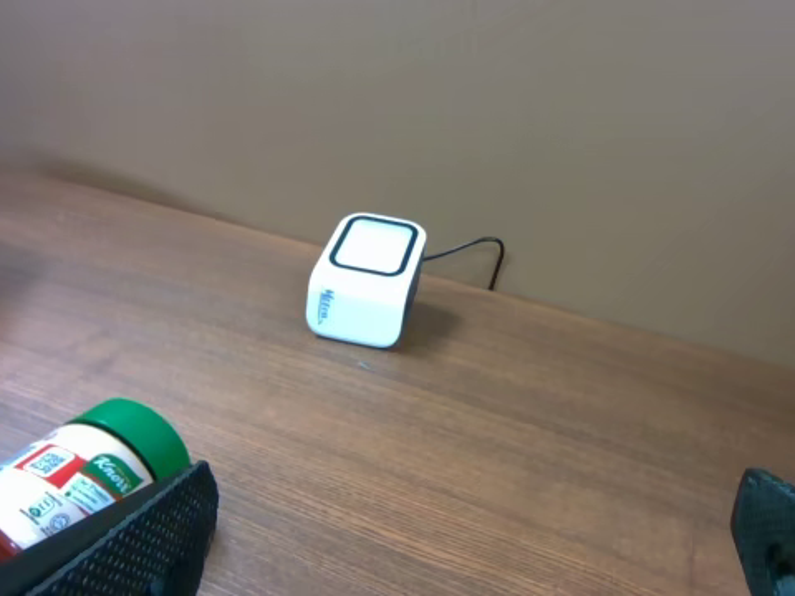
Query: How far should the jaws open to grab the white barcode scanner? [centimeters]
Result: 9.2
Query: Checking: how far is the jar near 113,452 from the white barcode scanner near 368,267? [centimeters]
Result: 27.2
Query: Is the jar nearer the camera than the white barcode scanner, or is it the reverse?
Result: jar
